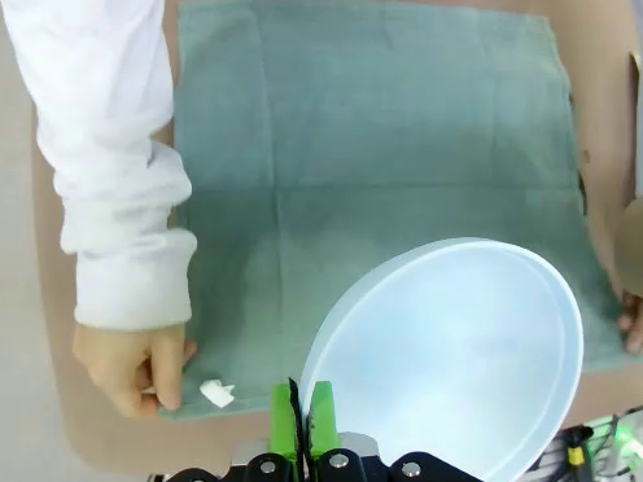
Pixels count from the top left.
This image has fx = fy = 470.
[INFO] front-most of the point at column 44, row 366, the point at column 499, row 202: the point at column 499, row 202
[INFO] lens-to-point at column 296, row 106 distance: 429 mm
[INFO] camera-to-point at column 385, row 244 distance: 464 mm
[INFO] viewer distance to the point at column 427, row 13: 441 mm
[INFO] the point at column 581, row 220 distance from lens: 501 mm
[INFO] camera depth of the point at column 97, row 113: 252 mm
